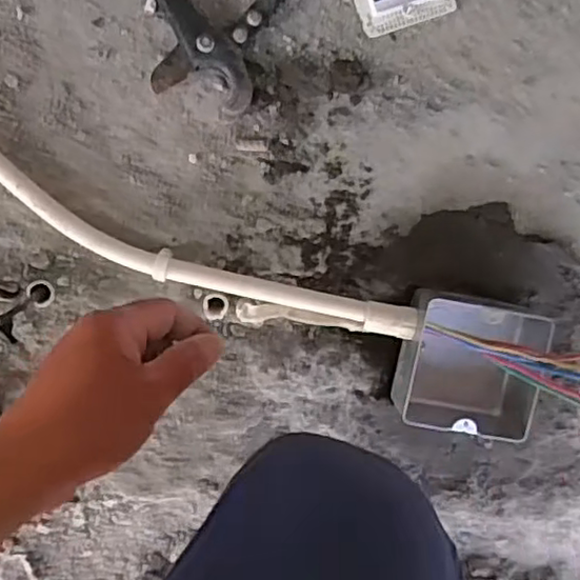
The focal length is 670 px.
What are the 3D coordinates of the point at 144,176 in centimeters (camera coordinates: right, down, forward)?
(-11.3, -8.9, 51.8)

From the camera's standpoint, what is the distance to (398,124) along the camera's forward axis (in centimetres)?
54.0

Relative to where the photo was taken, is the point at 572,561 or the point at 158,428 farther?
the point at 572,561

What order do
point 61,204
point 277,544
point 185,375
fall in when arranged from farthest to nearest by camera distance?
1. point 61,204
2. point 185,375
3. point 277,544

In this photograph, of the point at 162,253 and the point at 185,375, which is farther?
the point at 162,253

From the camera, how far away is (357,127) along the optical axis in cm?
53.6

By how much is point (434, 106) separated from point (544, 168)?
0.110 m

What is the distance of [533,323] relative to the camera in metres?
0.550

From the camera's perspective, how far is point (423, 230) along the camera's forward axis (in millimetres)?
551

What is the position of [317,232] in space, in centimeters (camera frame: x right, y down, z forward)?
(2.2, -4.7, 53.7)

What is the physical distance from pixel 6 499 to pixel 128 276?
24.3cm

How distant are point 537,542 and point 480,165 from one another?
33.2 centimetres

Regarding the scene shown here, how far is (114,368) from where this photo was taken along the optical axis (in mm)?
337

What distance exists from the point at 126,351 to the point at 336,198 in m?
0.247

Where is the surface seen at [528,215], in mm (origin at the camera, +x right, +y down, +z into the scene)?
(205, -64, 563)

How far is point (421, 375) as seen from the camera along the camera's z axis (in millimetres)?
565

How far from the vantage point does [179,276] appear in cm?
51.7

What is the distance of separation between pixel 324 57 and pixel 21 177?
0.827 feet

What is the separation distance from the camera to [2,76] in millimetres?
496

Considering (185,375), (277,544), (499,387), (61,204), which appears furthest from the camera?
(499,387)

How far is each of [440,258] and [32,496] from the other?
1.195 ft

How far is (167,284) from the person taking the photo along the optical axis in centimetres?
52.7
